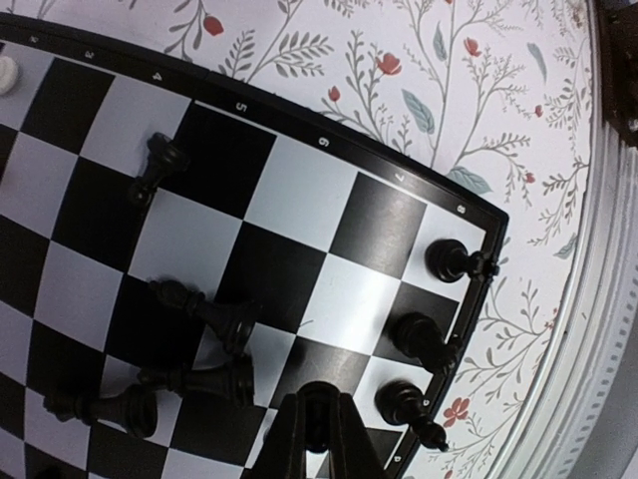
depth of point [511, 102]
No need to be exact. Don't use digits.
Sixteen centimetres
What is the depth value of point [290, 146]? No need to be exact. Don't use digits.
Eleven centimetres
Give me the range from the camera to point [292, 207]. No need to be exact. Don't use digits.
Twelve centimetres
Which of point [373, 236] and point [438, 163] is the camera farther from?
Point [438, 163]
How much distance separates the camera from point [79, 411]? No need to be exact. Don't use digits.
Nine centimetres
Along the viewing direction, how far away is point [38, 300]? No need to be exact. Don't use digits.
Nine centimetres
